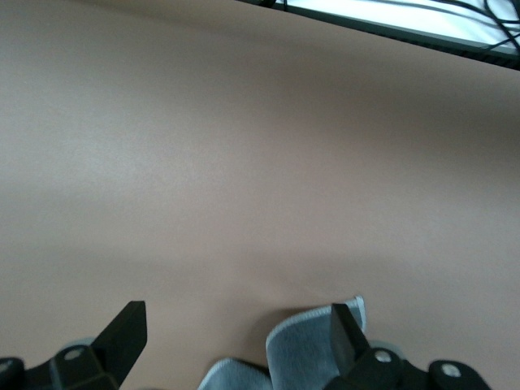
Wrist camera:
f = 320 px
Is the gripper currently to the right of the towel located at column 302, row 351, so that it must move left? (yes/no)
No.

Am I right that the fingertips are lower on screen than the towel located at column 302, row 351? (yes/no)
No.

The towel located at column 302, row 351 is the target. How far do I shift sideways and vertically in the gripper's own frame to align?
Right: 2.0 inches; down: 3.9 inches.

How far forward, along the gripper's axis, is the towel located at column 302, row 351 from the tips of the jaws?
Approx. 4.6 inches.

